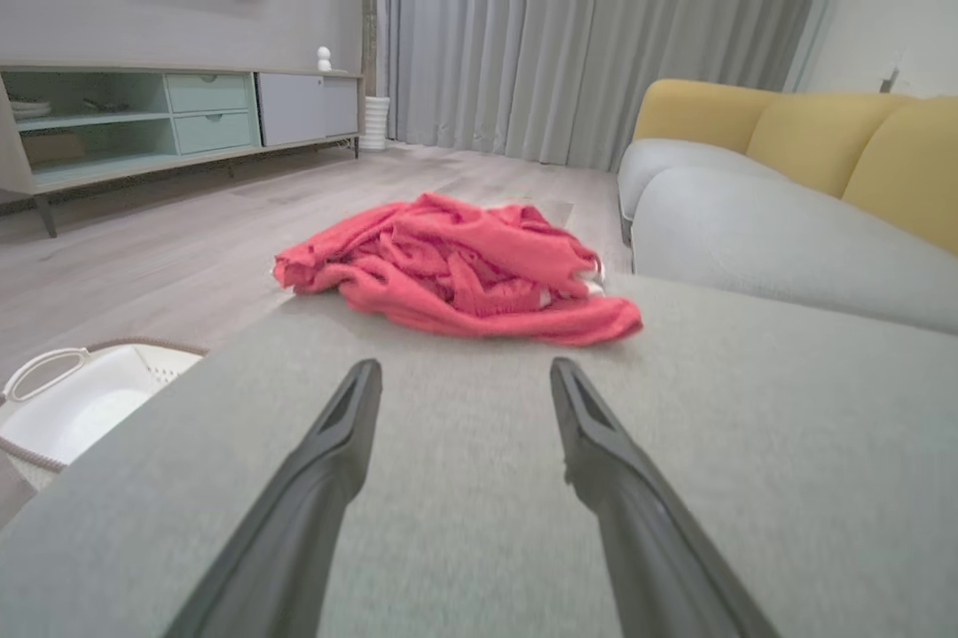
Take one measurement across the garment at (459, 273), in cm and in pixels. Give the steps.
Actual span ~ 9.9 cm
Edge pixels: (452, 335), (469, 203)
Apparent span = sqrt((469 - 452)**2 + (335 - 203)**2) = 133 px
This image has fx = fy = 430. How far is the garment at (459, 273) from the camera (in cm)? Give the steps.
Distance from the camera = focal length * actual span / apparent span = 430 * 9.9 / 133 = 32.0 cm
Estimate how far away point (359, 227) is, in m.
0.367
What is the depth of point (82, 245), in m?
1.339
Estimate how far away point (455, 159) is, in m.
3.272
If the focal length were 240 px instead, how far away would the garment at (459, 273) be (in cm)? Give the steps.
Distance from the camera = focal length * actual span / apparent span = 240 * 9.9 / 133 = 17.9 cm
